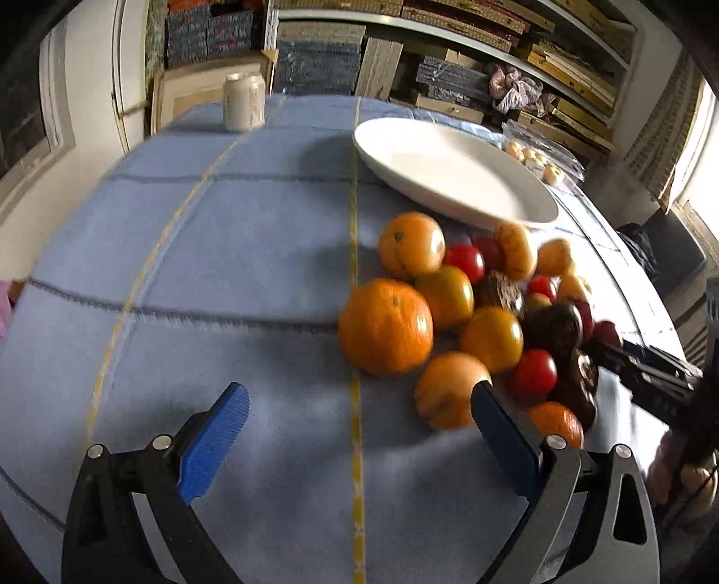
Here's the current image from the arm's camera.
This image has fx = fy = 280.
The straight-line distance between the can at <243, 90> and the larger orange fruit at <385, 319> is 37.6 cm.
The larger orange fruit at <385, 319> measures 4.6 cm across.
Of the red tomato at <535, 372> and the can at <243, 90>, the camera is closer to the red tomato.
